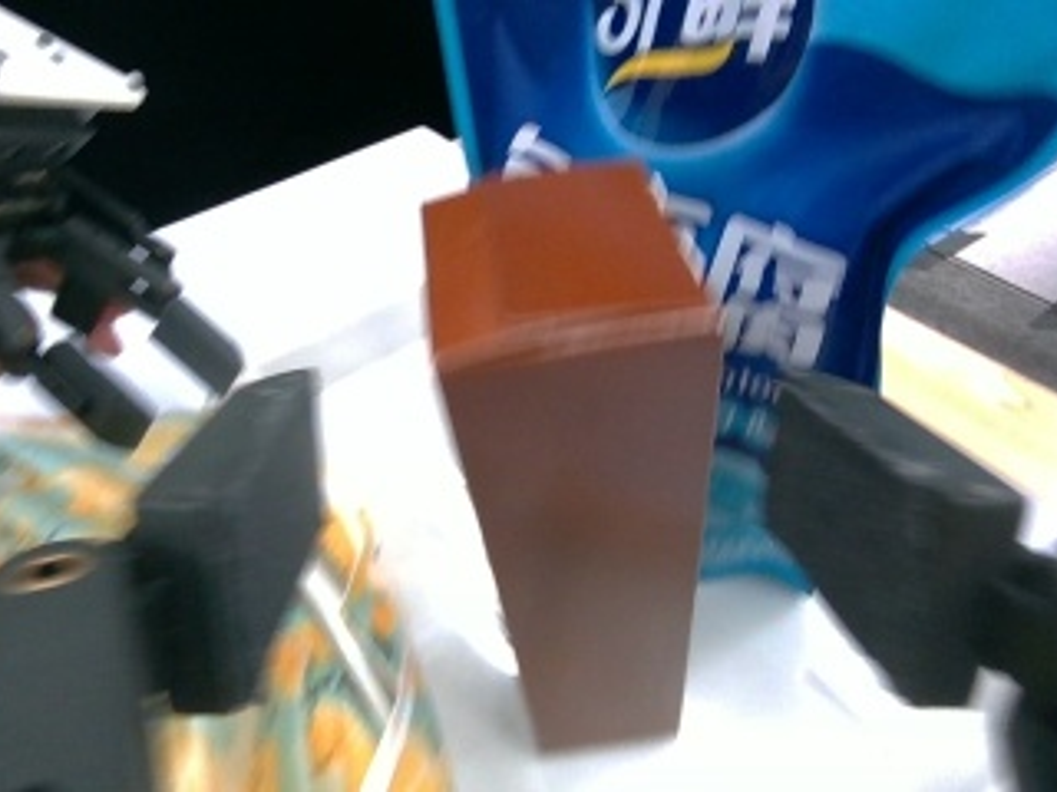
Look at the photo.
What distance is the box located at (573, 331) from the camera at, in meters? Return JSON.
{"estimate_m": 0.118}
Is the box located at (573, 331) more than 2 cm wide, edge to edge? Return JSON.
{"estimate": true}
